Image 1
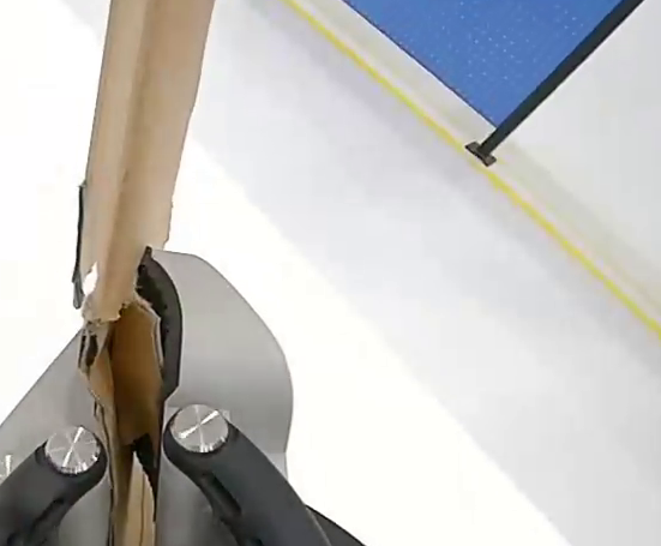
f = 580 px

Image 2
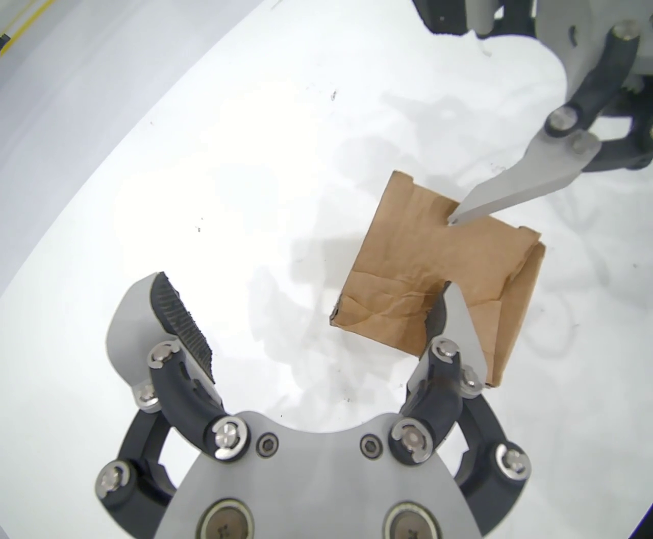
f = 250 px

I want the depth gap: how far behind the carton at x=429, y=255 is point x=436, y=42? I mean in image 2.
about 0.4 ft
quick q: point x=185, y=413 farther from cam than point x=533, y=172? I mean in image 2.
no
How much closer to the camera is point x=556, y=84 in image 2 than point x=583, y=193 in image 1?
8.1 ft
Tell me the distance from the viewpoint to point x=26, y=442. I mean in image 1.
about 0.3 ft
